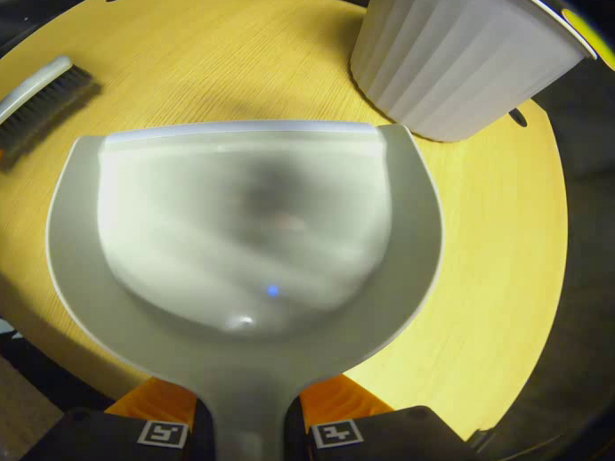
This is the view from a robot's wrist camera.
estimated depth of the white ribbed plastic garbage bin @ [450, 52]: 165 mm.
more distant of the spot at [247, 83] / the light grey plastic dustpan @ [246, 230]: The spot at [247, 83].
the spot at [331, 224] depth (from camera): 167 mm.
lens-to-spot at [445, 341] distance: 246 mm.
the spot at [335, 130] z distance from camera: 166 mm.
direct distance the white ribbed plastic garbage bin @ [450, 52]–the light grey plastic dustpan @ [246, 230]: 225 mm.
